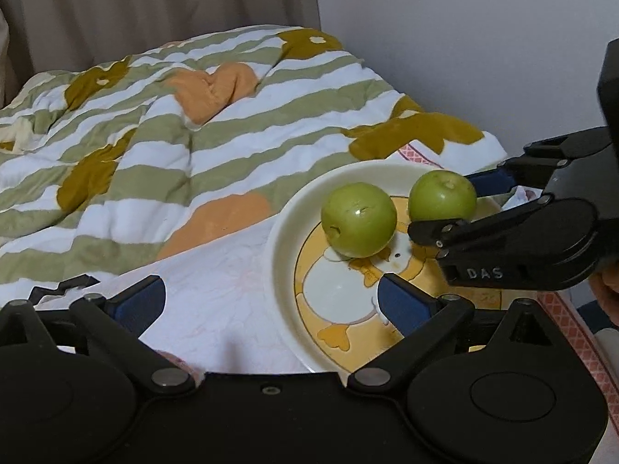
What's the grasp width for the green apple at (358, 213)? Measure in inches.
2.1 inches

